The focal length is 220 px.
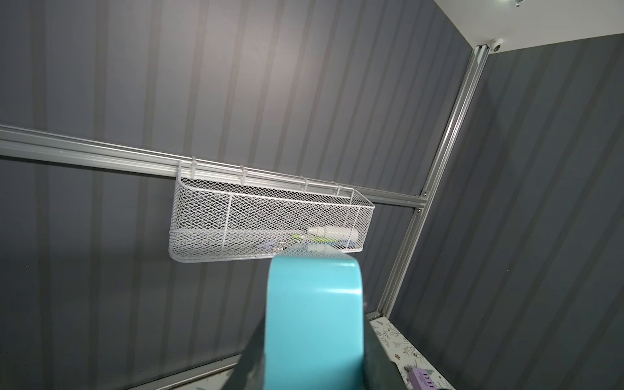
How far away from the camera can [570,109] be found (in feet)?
1.758

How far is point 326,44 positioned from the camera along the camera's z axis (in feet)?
1.468

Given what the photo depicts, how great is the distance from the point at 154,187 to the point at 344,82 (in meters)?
0.429

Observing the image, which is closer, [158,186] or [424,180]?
[158,186]

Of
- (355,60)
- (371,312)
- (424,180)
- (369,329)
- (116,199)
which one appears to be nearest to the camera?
(369,329)

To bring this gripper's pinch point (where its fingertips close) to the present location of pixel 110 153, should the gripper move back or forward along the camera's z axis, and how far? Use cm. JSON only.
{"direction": "forward", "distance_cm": 22.4}

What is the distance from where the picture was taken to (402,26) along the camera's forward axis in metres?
0.529

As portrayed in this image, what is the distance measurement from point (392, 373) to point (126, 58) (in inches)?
17.50

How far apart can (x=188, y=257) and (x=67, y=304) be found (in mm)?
254

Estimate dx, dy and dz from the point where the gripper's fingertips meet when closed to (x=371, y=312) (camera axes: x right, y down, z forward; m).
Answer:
(0.243, 0.394, 0.788)

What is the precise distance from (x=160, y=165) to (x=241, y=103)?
0.169 m

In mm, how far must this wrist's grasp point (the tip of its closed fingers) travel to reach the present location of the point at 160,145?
387

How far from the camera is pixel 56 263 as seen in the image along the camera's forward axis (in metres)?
0.344

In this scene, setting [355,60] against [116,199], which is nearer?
[116,199]

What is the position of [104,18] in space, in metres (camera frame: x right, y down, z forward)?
(-0.275, -0.220, 0.289)

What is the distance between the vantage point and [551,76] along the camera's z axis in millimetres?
570

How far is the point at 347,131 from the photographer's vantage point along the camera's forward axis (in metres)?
0.543

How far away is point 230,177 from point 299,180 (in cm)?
14.6

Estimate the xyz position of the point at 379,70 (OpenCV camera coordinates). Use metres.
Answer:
(0.165, -0.285, 0.534)

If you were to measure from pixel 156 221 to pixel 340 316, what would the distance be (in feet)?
1.434

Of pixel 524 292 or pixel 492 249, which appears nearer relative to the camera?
pixel 524 292

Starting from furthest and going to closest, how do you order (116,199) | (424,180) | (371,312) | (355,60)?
(371,312) → (424,180) → (355,60) → (116,199)

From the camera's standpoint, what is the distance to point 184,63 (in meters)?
0.345

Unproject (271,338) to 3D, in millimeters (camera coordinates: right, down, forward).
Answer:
(-12, 42, 68)

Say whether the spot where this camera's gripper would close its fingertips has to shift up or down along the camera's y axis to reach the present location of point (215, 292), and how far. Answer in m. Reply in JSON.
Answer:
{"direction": "down", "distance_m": 0.160}

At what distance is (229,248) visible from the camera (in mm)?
362

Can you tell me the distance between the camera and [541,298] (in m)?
0.548
